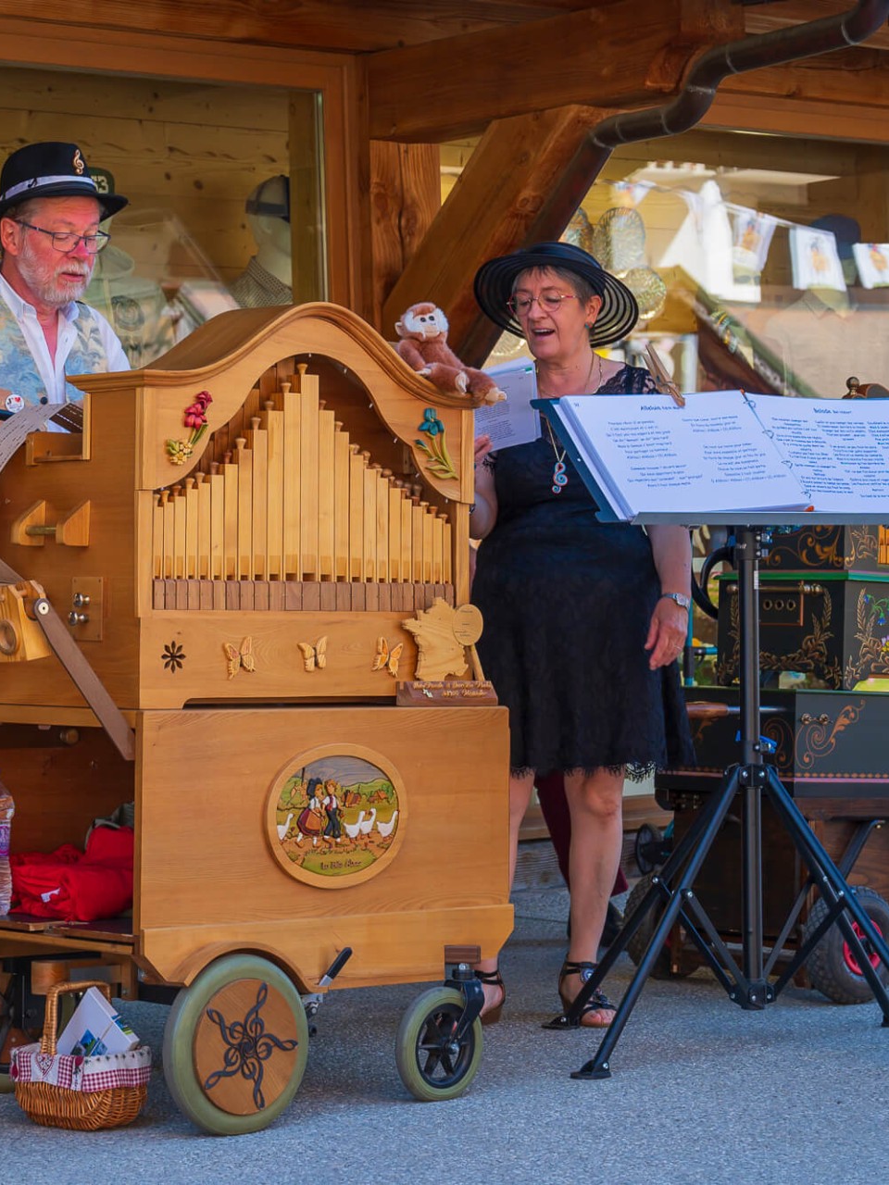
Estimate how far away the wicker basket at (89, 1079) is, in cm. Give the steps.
Edges: (81, 981), (80, 1130)
Real span ≈ 24.4 cm
Apparent span = √((81 − 80)² + (1130 − 981)²) = 149 px
Focal length ≈ 2160 px
Depth = focal length × real span ÷ apparent span = 2160 × 24.4 ÷ 149 = 353.7 cm
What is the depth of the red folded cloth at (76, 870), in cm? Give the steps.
Edges: (11, 872), (133, 872)
Real span ≈ 21.0 cm
Apparent span = 133 − 11 = 122 px
Depth = focal length × real span ÷ apparent span = 2160 × 21.0 ÷ 122 = 371.8 cm
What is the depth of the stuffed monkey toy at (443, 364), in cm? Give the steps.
Edges: (409, 307), (482, 406)
Real span ≈ 24.4 cm
Apparent span = √((482 − 409)² + (406 − 307)²) = 123 px
Depth = focal length × real span ÷ apparent span = 2160 × 24.4 ÷ 123 = 428.5 cm
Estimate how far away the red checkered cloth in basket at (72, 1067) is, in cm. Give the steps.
Edges: (10, 1066), (151, 1070)
Real span ≈ 23.1 cm
Apparent span = √((151 − 10)² + (1070 − 1066)²) = 141 px
Depth = focal length × real span ÷ apparent span = 2160 × 23.1 ÷ 141 = 353.9 cm
